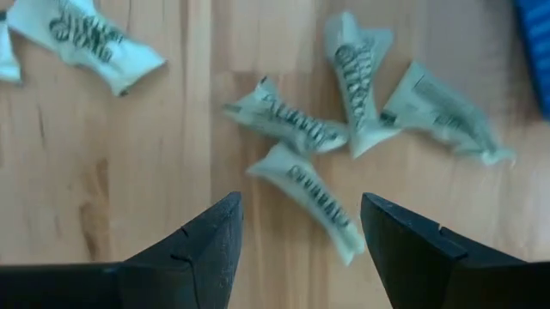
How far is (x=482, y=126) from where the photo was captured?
0.122 m

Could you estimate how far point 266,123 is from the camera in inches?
4.68

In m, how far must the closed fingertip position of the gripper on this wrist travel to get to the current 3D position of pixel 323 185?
0.018

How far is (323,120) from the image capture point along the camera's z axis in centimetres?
12.3

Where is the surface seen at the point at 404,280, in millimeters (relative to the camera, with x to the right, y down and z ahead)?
(35, 35, 77)

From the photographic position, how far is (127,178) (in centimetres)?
12.1

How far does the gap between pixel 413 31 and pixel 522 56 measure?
0.052 meters

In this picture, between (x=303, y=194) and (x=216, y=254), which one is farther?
(x=303, y=194)

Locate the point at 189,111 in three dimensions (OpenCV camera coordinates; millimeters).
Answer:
(-39, -19, 120)

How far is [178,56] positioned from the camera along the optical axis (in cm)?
11.9

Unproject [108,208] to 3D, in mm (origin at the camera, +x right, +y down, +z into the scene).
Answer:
(-75, 23, 121)

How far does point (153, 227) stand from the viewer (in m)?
0.122

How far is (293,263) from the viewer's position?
0.126m

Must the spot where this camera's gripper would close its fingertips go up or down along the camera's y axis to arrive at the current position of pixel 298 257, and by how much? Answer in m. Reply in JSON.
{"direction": "down", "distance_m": 0.027}

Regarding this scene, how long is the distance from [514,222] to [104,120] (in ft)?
0.627

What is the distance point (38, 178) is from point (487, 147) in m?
0.200

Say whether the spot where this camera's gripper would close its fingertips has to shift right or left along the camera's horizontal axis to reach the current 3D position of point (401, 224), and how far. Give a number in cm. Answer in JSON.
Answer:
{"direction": "right", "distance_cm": 2.3}

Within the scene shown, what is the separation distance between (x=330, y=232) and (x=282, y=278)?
0.031m

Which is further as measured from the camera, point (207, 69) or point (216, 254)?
point (207, 69)

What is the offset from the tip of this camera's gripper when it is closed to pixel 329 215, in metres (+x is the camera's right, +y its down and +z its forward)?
(0.010, 0.007, 0.008)

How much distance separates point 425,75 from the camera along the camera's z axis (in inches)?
4.86

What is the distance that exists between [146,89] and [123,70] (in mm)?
11

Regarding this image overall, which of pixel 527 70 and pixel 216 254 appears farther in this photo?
pixel 527 70

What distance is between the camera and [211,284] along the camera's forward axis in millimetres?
71

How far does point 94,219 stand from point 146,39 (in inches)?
3.21
